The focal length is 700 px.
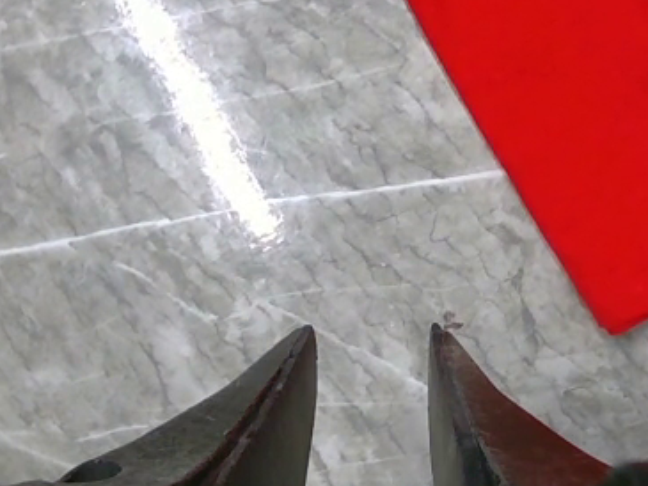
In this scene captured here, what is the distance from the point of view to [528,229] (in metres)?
0.23

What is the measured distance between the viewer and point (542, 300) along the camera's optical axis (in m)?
0.23

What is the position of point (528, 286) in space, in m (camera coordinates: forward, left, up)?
(0.234, -0.070, -0.015)

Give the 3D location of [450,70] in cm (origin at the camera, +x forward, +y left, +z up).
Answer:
(23.5, -4.3, 5.9)

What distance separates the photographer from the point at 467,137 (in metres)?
0.24

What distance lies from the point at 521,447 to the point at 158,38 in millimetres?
231

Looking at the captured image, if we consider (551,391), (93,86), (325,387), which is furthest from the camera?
(93,86)

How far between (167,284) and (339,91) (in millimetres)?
97

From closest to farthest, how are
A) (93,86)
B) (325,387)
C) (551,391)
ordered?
(551,391), (325,387), (93,86)

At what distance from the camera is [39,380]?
0.934 feet

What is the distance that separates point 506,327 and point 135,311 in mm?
139

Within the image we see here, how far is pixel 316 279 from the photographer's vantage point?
254 millimetres

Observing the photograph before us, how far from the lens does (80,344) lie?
280 millimetres

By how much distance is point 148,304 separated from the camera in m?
0.27

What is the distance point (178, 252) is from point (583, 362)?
0.499 ft

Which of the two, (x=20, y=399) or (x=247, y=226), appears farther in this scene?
(x=20, y=399)

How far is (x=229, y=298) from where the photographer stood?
0.863 feet

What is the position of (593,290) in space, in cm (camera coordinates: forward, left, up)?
(21.9, -8.7, -1.5)

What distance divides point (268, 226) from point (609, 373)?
13.0 cm

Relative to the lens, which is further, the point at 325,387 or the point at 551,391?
the point at 325,387

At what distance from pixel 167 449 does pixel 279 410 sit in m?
0.03

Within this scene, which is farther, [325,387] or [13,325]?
[13,325]

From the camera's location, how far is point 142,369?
27.3 cm
